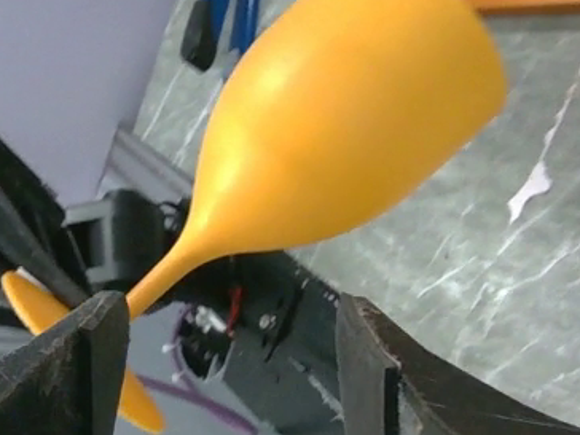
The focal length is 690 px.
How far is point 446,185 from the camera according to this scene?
1.490 ft

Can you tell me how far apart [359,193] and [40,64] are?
60.8cm

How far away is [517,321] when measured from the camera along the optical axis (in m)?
0.403

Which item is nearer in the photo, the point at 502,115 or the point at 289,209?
the point at 289,209

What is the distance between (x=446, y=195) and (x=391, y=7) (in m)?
0.249

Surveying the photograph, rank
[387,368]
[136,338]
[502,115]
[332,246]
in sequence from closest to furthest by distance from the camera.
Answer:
[387,368], [502,115], [332,246], [136,338]

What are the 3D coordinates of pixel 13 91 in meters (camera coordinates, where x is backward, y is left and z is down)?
(-0.731, 0.299, -0.135)

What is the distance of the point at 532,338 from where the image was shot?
394 millimetres

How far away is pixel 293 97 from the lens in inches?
8.60

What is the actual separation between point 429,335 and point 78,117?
0.509 meters

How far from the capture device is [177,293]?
560mm

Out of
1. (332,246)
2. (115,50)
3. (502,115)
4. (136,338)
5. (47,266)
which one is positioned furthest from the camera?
(115,50)

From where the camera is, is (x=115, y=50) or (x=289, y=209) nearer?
(x=289, y=209)

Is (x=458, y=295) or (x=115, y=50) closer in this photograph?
(x=458, y=295)

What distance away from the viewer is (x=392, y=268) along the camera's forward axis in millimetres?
478

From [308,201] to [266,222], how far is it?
15 millimetres

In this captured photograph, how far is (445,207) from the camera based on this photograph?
453 millimetres

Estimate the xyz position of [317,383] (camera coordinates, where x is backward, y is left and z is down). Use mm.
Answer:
(-509, -20, 122)

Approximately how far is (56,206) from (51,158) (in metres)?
0.523

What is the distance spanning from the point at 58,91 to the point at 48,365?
0.713 m

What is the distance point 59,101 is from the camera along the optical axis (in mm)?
764

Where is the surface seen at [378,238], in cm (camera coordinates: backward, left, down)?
(-49.2, -6.2, 1.5)

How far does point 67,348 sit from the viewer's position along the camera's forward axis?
0.111 meters
